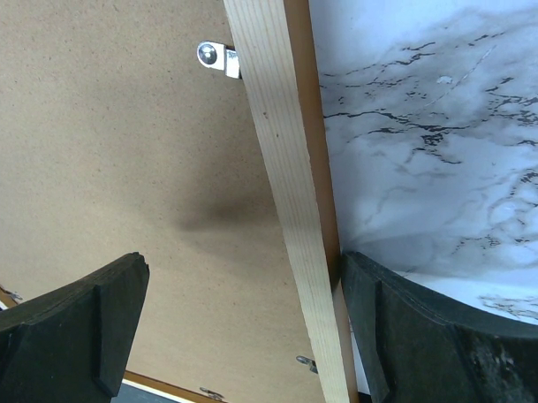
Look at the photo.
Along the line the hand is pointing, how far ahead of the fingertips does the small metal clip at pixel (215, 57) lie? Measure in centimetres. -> 3.0cm more.
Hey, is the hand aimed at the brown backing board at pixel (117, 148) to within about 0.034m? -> No.
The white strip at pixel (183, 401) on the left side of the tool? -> Yes.
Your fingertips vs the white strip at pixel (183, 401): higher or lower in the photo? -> In the photo, the fingertips appear higher than the white strip at pixel (183, 401).
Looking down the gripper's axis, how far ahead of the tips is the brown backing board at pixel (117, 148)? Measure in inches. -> About 1.6in, forward only.
